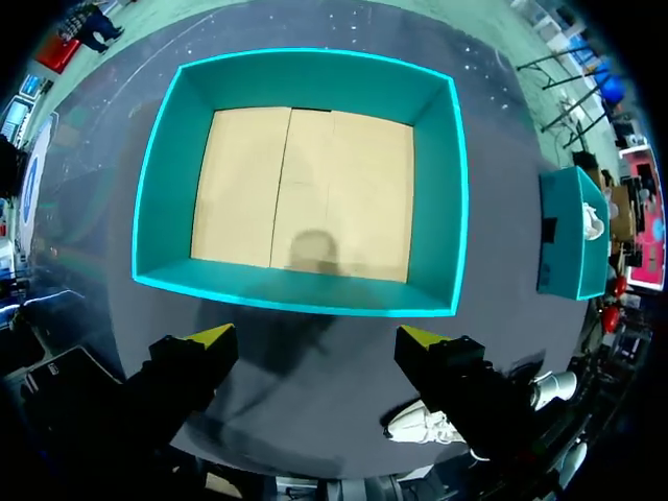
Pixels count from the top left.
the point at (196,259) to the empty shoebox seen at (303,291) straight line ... 20.6 cm
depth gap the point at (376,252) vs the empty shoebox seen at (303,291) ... 9.8 cm
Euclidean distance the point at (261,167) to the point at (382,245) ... 22.2 cm
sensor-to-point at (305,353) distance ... 34.0 cm
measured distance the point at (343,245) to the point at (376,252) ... 5.0 cm
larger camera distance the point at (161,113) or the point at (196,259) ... The point at (196,259)
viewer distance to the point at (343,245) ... 32.6 cm
